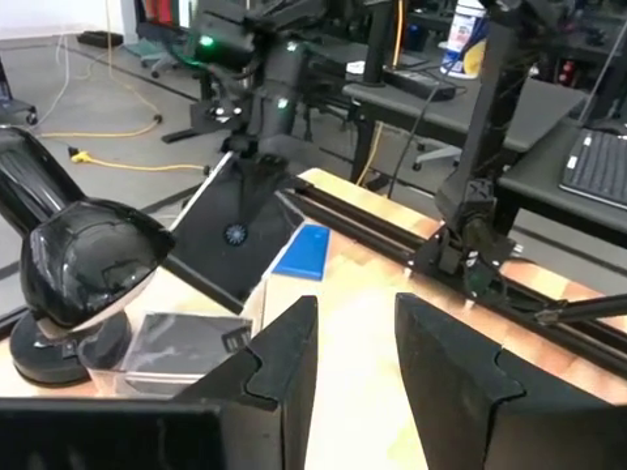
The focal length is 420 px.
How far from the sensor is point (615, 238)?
2.744 feet

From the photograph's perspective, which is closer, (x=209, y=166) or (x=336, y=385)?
(x=336, y=385)

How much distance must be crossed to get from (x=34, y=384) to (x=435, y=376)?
0.54 metres

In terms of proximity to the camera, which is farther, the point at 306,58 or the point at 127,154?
the point at 127,154

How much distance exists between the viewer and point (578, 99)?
124.1 cm

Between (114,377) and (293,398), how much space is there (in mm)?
492

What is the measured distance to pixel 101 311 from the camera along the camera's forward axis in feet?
1.06

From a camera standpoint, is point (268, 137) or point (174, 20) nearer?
point (268, 137)

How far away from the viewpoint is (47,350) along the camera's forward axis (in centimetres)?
47.9

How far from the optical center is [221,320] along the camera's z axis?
0.58 metres

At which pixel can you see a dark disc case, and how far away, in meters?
(179, 351), 0.525 meters

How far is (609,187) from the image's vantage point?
881mm

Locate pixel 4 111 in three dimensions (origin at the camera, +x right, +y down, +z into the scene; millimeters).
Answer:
(-2182, -872, 2927)

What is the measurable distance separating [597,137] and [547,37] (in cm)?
82.1

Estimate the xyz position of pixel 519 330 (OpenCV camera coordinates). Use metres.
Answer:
(0.310, 0.145, 0.637)

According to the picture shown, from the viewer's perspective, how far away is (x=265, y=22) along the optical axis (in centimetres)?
41.8

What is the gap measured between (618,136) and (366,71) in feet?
2.33

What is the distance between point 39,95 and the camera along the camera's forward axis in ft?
11.67
